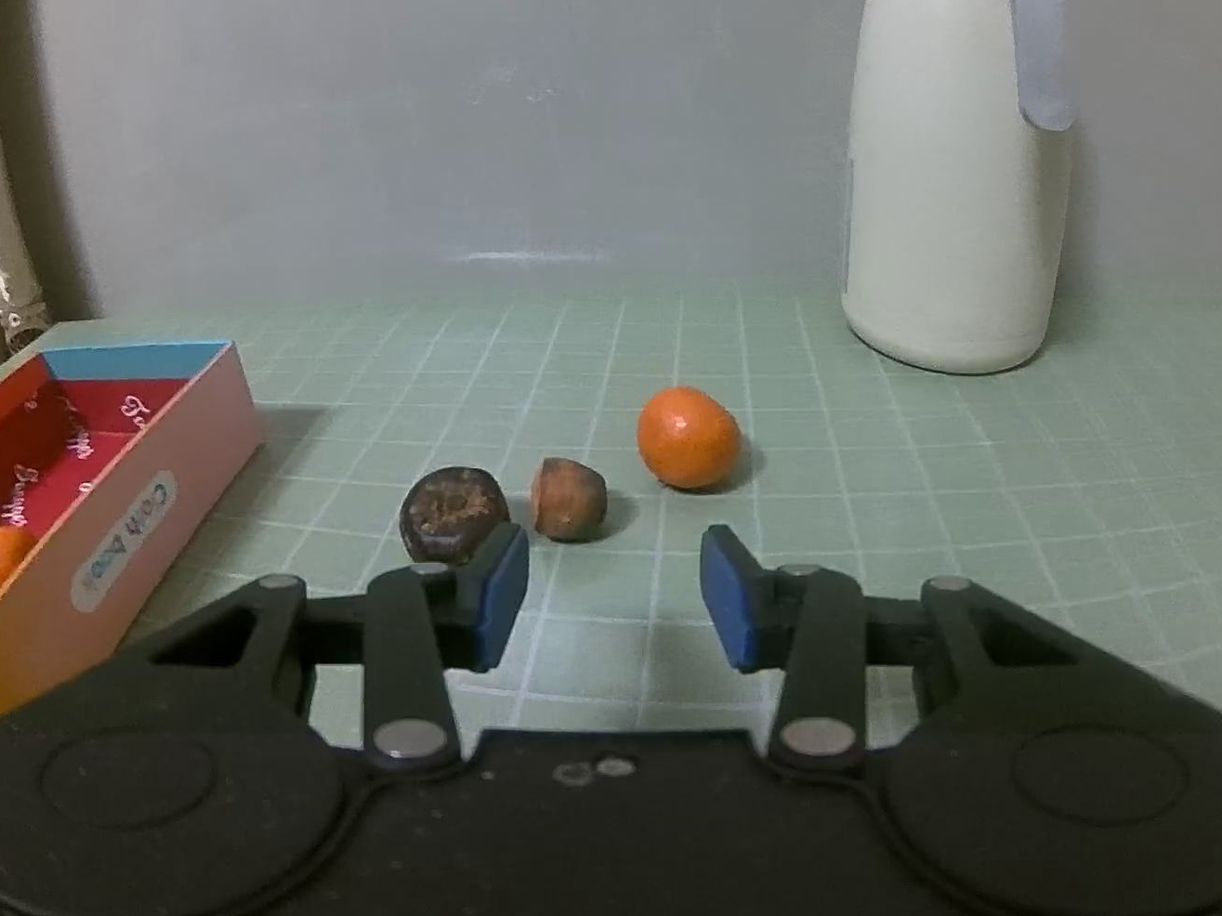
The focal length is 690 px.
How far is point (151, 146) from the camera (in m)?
0.490
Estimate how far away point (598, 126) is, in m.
0.441
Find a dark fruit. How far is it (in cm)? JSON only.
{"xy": [450, 510], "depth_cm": 23.9}
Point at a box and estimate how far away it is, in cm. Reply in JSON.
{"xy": [104, 502], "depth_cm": 20.0}
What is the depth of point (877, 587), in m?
0.219
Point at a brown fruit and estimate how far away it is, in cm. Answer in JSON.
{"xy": [569, 493], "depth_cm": 24.3}
